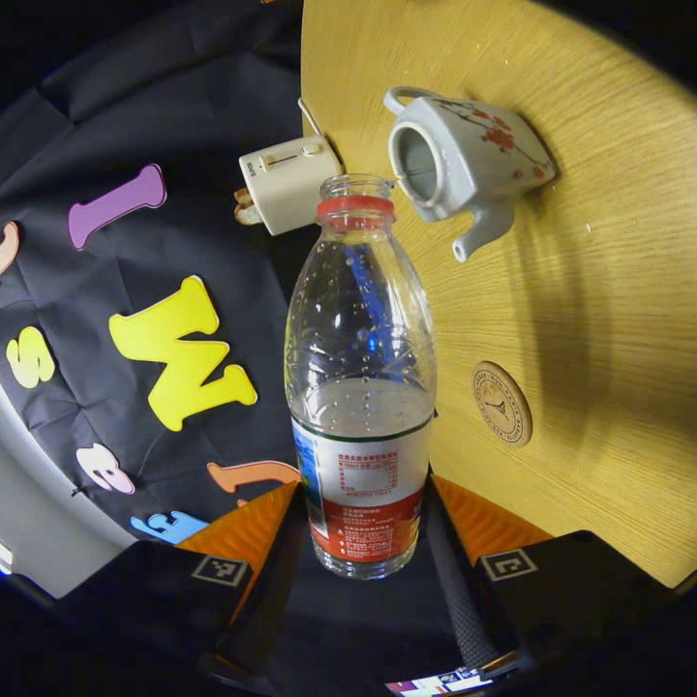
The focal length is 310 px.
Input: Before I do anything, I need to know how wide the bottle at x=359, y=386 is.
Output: 5.3 centimeters
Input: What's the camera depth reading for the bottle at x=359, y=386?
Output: 9.6 centimeters
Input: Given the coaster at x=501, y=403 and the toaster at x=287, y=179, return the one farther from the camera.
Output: The toaster
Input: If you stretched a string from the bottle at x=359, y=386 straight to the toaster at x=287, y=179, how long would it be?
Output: 43.7 centimeters
